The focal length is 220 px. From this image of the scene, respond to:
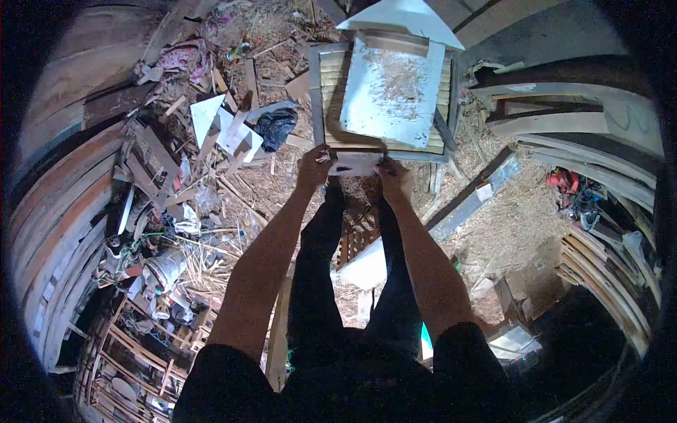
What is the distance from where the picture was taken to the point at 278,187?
108.6 centimetres

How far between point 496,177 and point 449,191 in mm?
269

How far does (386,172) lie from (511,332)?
1334 millimetres

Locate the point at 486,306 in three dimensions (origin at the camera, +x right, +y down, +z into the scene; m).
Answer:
(1.206, 0.736, 1.404)

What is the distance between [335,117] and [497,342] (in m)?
1.52

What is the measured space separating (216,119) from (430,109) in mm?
942

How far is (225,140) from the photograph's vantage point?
0.91 meters

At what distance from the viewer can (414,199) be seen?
42.46 inches

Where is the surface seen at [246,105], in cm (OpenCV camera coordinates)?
(-43.7, -51.7, 82.9)

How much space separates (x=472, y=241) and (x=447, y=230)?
278 mm

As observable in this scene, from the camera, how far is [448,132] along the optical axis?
525 mm

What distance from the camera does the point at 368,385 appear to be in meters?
0.52

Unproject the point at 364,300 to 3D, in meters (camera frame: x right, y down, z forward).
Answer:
(0.171, 0.607, 1.517)

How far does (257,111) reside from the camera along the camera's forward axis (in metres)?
0.85

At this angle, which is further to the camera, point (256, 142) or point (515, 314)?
point (515, 314)

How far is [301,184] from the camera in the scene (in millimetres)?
464

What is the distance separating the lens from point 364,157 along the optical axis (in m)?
0.54

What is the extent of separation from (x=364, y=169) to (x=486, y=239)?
1.09 meters

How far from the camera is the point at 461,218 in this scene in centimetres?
104.7
